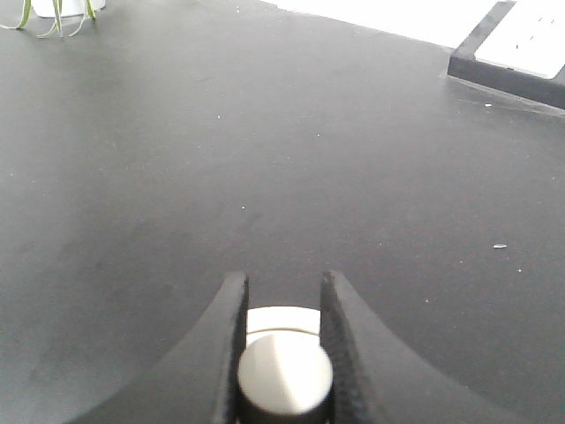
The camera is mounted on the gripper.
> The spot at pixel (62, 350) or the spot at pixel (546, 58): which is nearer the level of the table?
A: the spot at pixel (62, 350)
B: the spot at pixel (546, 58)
A
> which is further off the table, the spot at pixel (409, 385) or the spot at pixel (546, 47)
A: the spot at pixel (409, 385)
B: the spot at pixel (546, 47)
A
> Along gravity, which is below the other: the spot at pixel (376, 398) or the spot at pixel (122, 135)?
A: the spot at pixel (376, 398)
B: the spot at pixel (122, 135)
B
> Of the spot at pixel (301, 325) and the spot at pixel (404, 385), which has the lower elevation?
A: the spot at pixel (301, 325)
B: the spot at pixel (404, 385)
A
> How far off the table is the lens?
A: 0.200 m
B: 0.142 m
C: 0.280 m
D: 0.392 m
A
